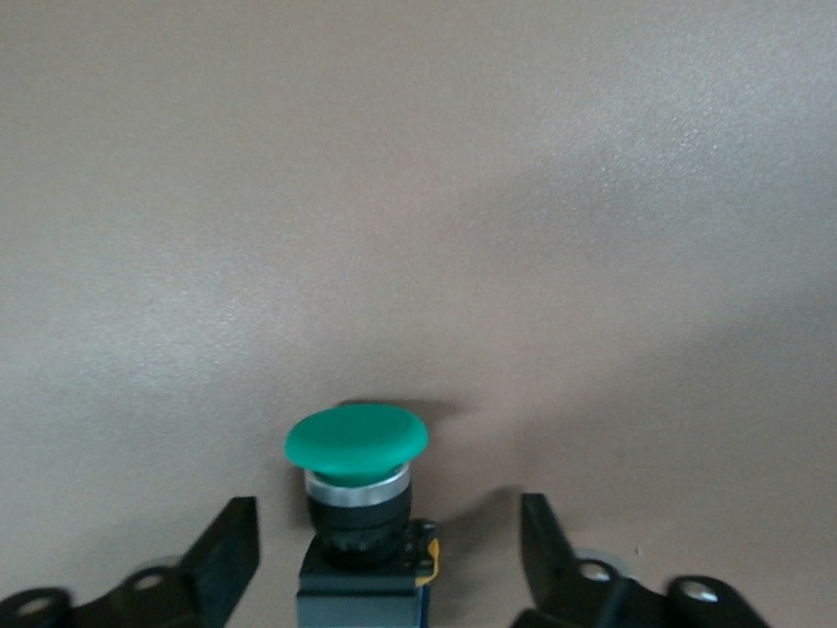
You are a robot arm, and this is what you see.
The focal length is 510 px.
(1) The green button seen at (353, 445) length? No need to be exact.
Solution: around 4 cm
(2) i need the depth for the green button seen at (353, 445)
No need to be exact.
Solution: around 13 cm
